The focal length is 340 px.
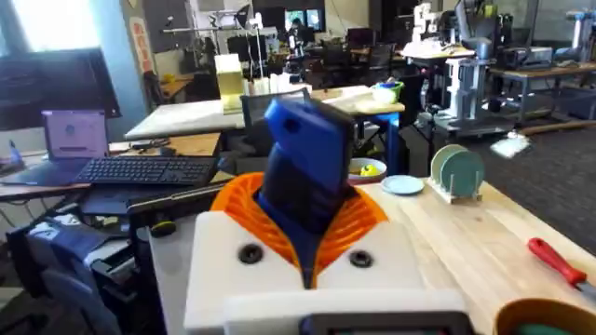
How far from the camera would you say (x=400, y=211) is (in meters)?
0.832

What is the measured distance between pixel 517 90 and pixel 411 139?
5.147 ft

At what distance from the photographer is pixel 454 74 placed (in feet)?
12.475

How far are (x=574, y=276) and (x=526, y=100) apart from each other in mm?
4124

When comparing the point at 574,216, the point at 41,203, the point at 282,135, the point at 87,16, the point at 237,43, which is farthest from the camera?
the point at 237,43

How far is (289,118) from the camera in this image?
14.7cm

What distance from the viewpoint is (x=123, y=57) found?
3026 millimetres

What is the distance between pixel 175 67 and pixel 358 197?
547.5 centimetres

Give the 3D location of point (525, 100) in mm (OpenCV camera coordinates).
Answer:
(2582, -721, 3931)

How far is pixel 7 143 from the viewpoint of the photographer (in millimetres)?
1818

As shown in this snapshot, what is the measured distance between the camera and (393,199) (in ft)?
2.922

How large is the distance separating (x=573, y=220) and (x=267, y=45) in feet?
13.021

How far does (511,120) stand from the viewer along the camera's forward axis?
408.2cm

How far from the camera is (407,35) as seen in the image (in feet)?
18.032

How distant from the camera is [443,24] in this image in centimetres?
416.3

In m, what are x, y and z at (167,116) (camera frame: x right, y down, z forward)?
(-1.060, -0.358, 2.675)

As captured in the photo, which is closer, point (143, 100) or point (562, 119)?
point (143, 100)

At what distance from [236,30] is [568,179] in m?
4.485

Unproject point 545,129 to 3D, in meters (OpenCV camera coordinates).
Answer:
(2.883, -0.386, 4.036)

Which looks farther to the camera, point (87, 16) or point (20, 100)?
point (87, 16)

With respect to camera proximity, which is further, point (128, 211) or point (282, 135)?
point (128, 211)

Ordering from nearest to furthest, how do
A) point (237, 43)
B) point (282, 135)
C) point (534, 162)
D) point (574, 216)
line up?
point (282, 135) → point (574, 216) → point (534, 162) → point (237, 43)

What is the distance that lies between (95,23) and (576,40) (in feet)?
16.614
